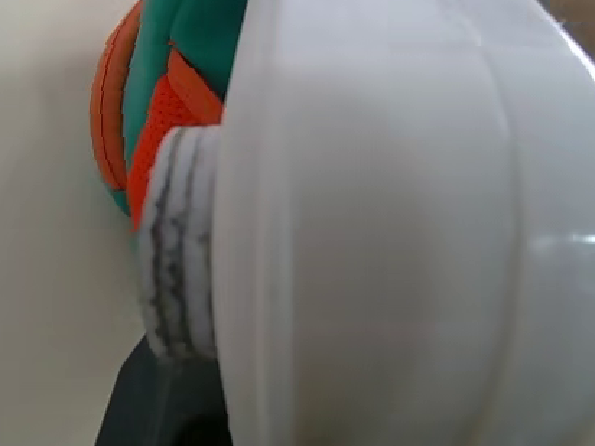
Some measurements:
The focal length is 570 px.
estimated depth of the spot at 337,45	6.7 cm
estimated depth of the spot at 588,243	6.3 cm
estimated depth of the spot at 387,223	6.3 cm
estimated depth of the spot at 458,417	6.5 cm
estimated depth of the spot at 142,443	6.6 cm
